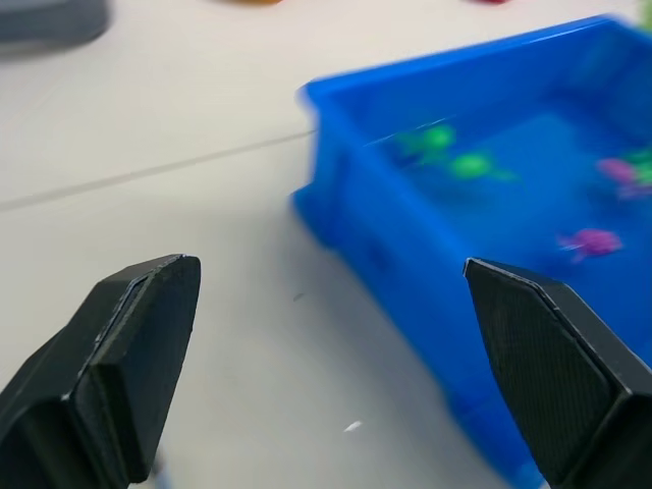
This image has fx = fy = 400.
Q1. What's the spatial distance between the spot at (304, 280) and the spot at (128, 435)? [millimeters]
A1. 151 millimetres

Q2. Please tell me the depth of the spot at (342, 129) as seen from the camera. [millimeters]
A2. 167 millimetres

Q3. How far would I have to move to get from the spot at (342, 129) to the spot at (378, 273) in a straight line? [millimeters]
A3. 68 millimetres

Q4. Is the spot at (75, 449) nearer the camera than the spot at (360, 141), or is it the reverse?
A4. the spot at (75, 449)

Q5. Camera distance of the spot at (128, 435)? [millimeters]
A5. 63 millimetres

Q6. How far is the spot at (304, 280) from me, looking through this camera? [millimeters]
A6. 213 millimetres

